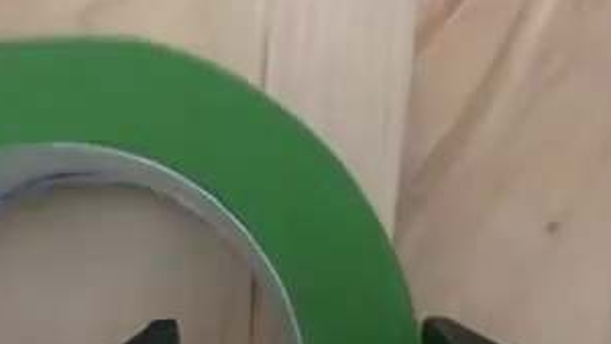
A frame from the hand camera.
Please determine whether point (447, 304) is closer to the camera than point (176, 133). no
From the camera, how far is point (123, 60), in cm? 10.5 cm
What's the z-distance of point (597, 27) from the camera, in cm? 13.8 cm
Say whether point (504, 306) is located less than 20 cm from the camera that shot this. yes
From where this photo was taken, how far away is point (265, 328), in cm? 12.2 cm
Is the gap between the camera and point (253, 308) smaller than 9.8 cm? no
